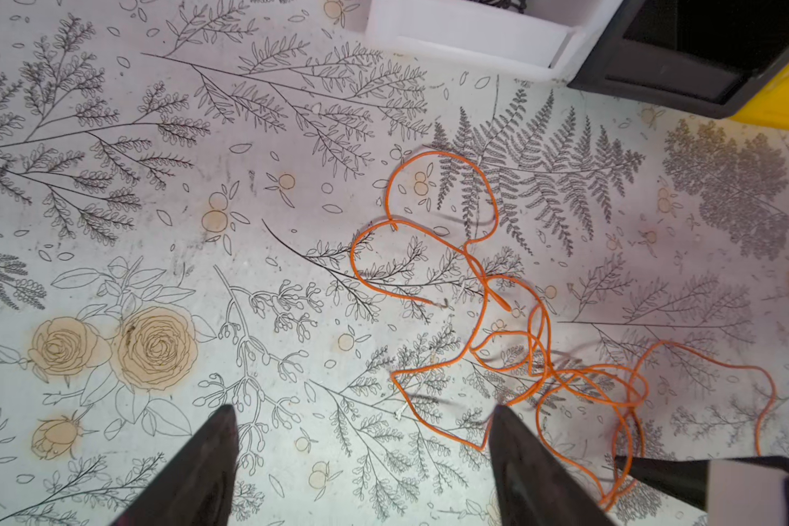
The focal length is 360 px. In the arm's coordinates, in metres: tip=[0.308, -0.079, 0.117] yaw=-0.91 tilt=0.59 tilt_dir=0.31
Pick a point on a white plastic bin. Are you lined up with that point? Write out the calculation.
White plastic bin: pixel (537, 44)
Going straight down, the gripper lands at: (318, 333)
Gap right in the picture ≈ 0.110 m
Gap up in the picture ≈ 0.143 m
Picture right, in the arm's axes = (cos(yaw), sin(yaw)) = (cos(-0.91), sin(-0.91)) = (0.614, -0.790)
Picture up, in the arm's axes = (-sin(yaw), cos(yaw)) = (0.790, 0.614)
Move = gap right * picture right + gap up * picture up = 0.110 * (0.614, -0.790) + 0.143 * (0.790, 0.614) = (0.181, 0.001) m
Target = tip + move = (0.308, -0.079) + (0.181, 0.001) = (0.489, -0.078) m
Distance to move = sqrt(0.181^2 + 0.001^2) = 0.181 m
Lined up (within 0.02 m)? 0.181 >= 0.02, so no
